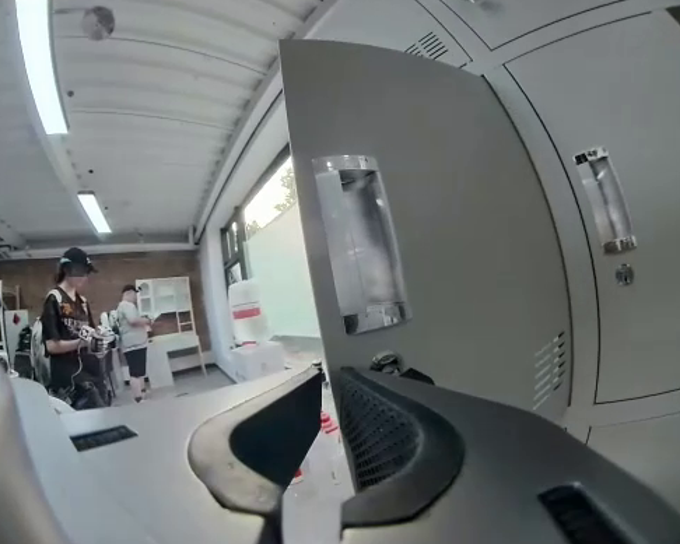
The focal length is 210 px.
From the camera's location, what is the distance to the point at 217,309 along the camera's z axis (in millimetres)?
3174

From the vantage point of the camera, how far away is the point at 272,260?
2227 mm

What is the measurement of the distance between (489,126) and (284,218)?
1.998 m

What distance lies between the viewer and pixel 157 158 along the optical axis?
1699mm

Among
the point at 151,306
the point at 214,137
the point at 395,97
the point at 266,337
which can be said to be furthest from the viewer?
the point at 151,306

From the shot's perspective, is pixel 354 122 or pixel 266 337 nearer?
pixel 354 122

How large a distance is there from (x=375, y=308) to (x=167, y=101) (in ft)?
7.559

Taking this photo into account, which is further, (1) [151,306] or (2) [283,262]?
(1) [151,306]

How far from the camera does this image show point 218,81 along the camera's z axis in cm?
119.6

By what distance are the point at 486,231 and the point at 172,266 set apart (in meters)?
4.465

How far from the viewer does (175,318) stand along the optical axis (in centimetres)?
321.7

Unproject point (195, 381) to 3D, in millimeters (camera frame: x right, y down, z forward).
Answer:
(-2381, 1831, 2895)

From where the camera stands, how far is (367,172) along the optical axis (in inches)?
5.03

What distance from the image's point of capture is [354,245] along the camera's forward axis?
0.406ft

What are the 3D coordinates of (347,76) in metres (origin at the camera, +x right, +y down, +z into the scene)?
(0.007, -0.158, 0.133)

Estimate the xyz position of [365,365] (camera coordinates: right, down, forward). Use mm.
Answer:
(15, 55, 118)

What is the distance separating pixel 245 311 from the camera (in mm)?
1369

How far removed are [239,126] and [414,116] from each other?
87.02 inches

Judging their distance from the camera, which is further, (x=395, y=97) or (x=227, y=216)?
(x=227, y=216)

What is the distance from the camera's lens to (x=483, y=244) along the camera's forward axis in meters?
0.142

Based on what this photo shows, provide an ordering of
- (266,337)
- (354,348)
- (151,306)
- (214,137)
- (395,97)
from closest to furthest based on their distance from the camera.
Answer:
(354,348), (395,97), (266,337), (214,137), (151,306)

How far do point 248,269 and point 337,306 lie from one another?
2.883m

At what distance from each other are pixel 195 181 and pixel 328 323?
3160mm
